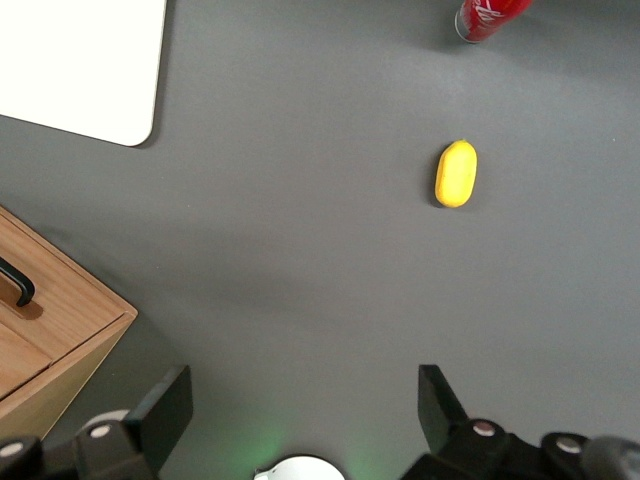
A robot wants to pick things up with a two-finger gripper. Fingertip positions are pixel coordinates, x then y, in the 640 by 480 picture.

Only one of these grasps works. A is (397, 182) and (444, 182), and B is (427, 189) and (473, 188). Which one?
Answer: B

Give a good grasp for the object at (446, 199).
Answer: [[427, 172], [477, 174]]

